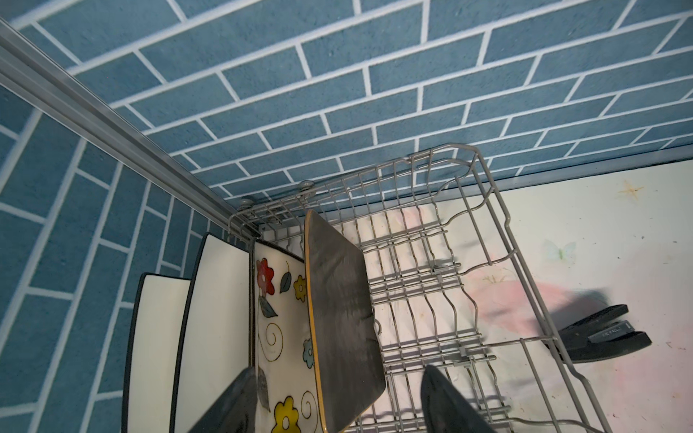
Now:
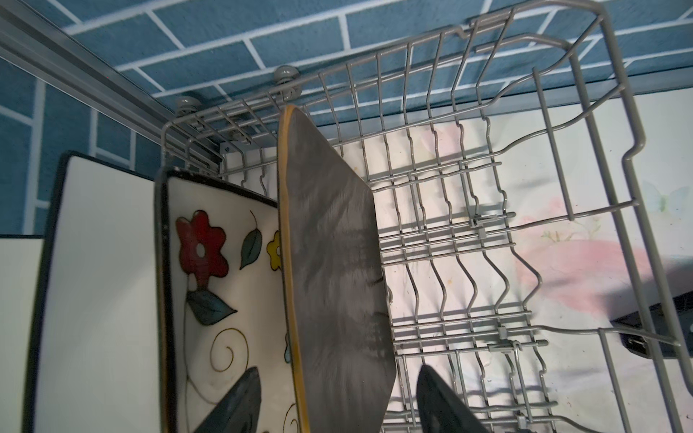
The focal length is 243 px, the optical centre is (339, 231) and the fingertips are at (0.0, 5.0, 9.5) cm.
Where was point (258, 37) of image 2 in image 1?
[291, 168]
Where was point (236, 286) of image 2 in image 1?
[278, 301]
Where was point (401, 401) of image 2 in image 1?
[392, 414]
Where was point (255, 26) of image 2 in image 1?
[290, 164]
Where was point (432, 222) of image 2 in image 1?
[406, 272]
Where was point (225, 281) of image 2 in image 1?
[273, 297]
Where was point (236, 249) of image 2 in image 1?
[278, 281]
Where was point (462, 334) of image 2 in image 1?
[434, 354]
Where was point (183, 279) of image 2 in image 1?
[258, 289]
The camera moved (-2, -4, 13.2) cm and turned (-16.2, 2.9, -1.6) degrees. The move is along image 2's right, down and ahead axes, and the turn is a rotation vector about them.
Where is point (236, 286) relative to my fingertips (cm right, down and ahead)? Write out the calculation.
Match in image 1: (278, 301)
Lens distortion: small
Without the rotation = (278, 301) rotated by (16.2, -2.9, 1.6) degrees = (266, 229)
Shift in y = 229 - 286 = -57 px
Pixels from centre = 229 - 231 = -2 px
Depth = (focal length * move down - pixels from centre * move ahead) / shift = (243 * (-4) - (-2) * 13.2) / (-57) = (-972 - (-26.4)) / (-57) = -945.6 / (-57) = 16.6 cm
Right of the camera ≈ -7.0 cm
Down from the camera ≈ 3.5 cm
Offset = (right, down, depth) - fingertips = (-7.0, 3.5, 16.6) - (0.0, 5.0, 9.5) = (-7.0, -1.5, 7.1) cm
Is that point where the fingertips would close? no
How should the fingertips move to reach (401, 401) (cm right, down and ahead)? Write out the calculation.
Match in image 1: (392, 414)
Lens distortion: small
Without the rotation = (392, 414) rotated by (16.2, -2.9, 1.6) degrees = (369, 323)
Shift in y = 323 - 401 = -78 px
Pixels from centre = 323 - 231 = 92 px
Depth = (focal length * move down - pixels from centre * move ahead) / shift = (243 * (-4) - 92 * 13.2) / (-78) = (-972 - 1214.4) / (-78) = -2186.4 / (-78) = 28.0 cm
Right of the camera ≈ 7.3 cm
Down from the camera ≈ 18.3 cm
Offset = (right, down, depth) - fingertips = (7.3, 18.3, 28.0) - (0.0, 5.0, 9.5) = (7.3, 13.3, 18.5) cm
Is that point where the fingertips would close? no
